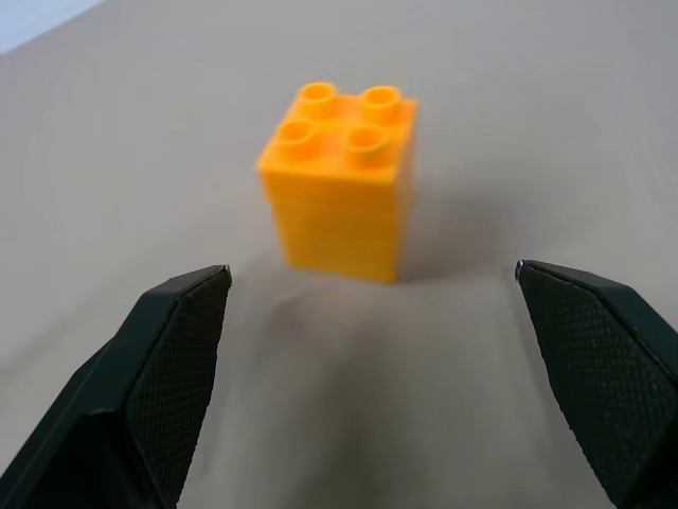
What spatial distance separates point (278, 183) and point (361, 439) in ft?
0.188

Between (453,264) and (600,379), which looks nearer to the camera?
(600,379)

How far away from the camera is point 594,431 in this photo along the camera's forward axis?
2.77 inches

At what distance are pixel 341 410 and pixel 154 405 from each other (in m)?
0.042

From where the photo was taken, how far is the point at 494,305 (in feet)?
0.343

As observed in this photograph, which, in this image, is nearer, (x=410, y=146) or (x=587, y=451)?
(x=587, y=451)

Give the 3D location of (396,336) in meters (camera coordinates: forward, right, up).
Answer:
(0.102, 0.014, -0.020)

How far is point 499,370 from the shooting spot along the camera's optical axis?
0.095m

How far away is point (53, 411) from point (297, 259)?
0.213 feet

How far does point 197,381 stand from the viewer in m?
0.077

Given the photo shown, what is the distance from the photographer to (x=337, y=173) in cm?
8.7

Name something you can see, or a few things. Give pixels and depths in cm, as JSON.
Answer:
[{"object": "yellow-orange cube", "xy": [339, 180], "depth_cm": 8.7}]

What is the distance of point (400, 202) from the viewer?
0.096 metres

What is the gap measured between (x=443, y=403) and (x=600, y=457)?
31mm

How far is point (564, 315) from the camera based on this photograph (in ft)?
0.263

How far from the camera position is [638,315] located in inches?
2.50

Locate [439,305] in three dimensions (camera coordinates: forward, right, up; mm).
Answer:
(106, 25, -13)
